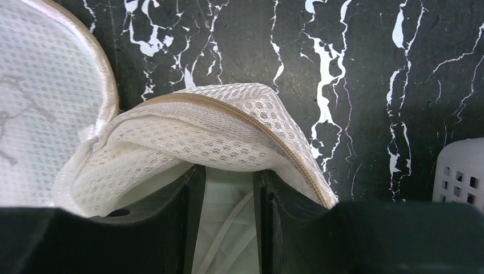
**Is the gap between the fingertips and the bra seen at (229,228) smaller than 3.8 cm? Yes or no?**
no

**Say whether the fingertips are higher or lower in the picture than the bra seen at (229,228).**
higher

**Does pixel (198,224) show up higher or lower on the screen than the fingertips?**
lower

